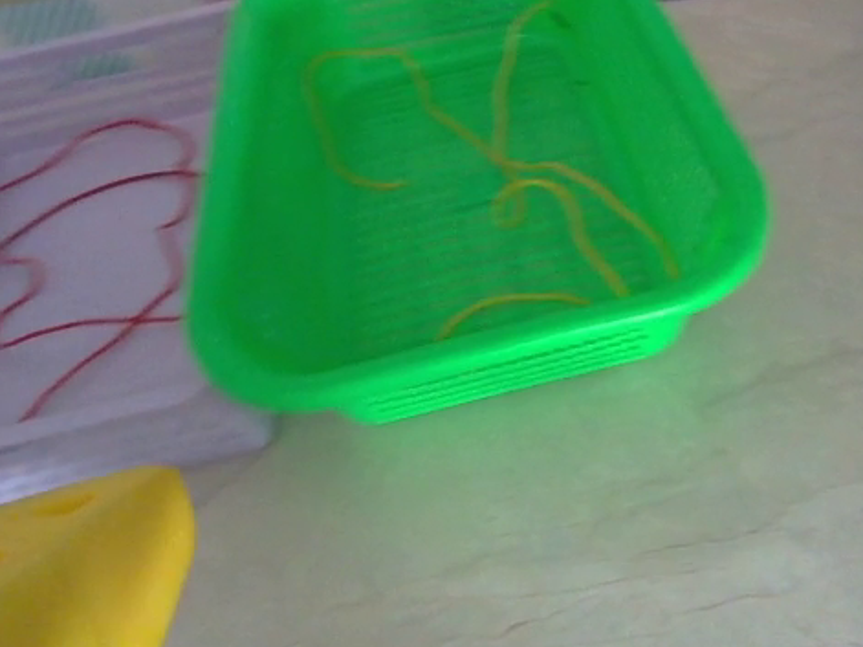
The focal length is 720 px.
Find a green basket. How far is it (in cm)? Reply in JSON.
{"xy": [332, 281], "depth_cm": 42.9}
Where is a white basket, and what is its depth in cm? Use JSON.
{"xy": [140, 405], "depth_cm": 30.6}
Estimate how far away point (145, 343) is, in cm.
42.6
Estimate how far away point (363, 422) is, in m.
0.373
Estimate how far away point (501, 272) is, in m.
0.425
